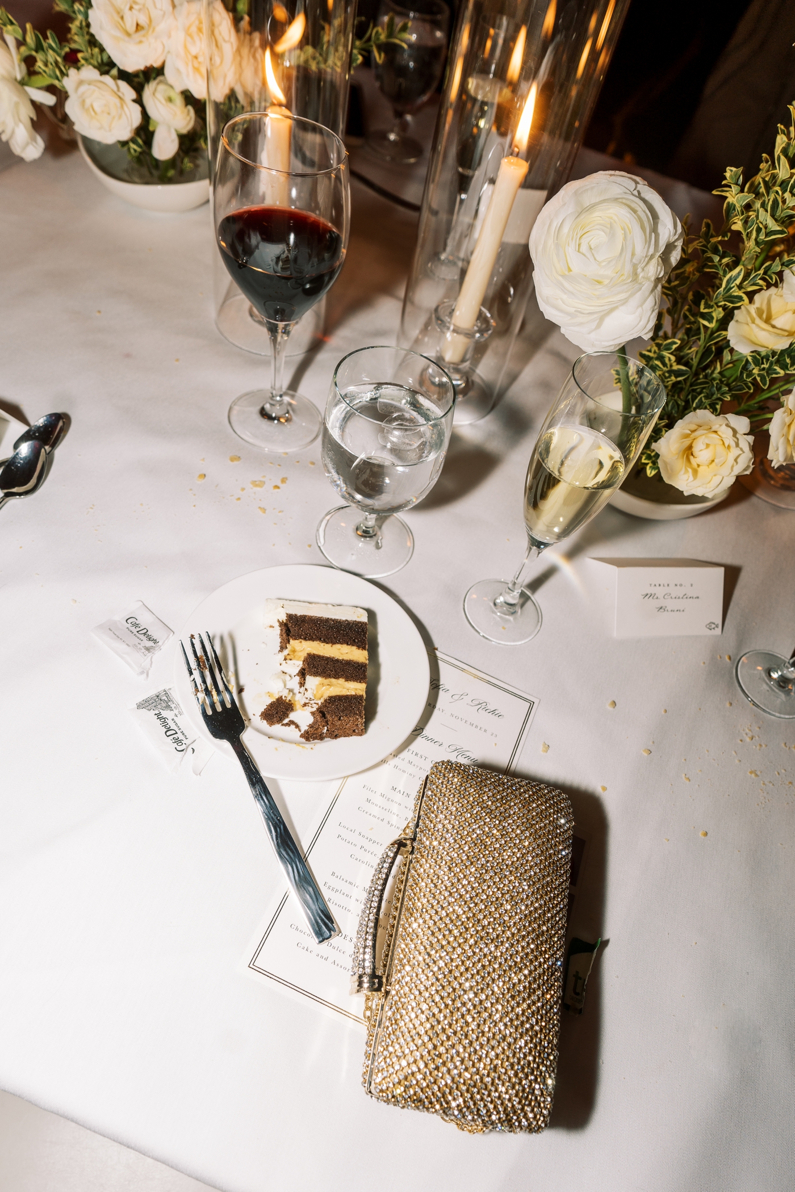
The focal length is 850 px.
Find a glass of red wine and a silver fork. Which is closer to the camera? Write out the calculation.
Glass of red wine: at (279, 249), depth ~ 50.9 cm
Silver fork: at (273, 819), depth ~ 43.3 cm
Comparison: 43.3 < 50.9
Answer: silver fork
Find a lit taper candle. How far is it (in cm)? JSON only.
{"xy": [490, 236], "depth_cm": 55.2}
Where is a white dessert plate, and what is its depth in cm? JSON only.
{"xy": [246, 649], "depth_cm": 48.1}
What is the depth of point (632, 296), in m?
0.450
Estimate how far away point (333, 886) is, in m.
0.435
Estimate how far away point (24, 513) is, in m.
0.532
